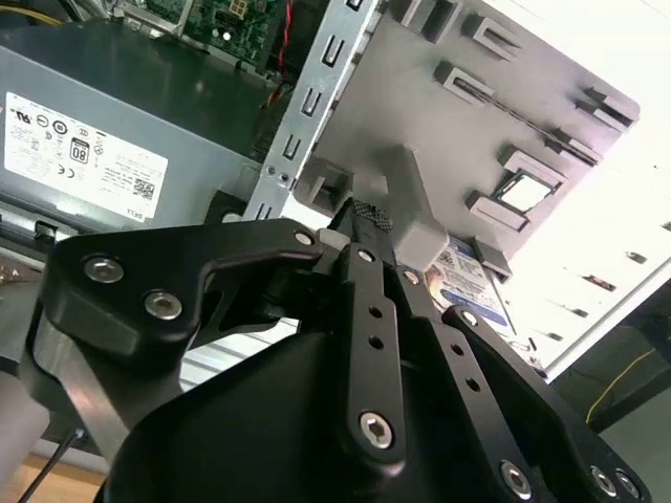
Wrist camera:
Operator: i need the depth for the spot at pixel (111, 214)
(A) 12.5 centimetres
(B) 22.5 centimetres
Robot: B
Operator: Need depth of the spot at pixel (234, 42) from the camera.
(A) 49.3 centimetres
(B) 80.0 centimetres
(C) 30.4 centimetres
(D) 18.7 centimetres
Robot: C
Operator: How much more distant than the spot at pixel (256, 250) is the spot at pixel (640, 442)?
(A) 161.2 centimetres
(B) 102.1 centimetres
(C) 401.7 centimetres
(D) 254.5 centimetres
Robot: A
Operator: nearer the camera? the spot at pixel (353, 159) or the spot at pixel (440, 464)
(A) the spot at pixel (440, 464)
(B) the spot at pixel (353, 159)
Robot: A
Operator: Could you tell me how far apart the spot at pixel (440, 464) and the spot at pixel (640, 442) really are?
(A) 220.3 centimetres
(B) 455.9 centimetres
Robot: A
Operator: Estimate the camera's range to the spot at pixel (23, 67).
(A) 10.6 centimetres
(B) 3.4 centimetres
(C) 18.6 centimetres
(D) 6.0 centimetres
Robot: C
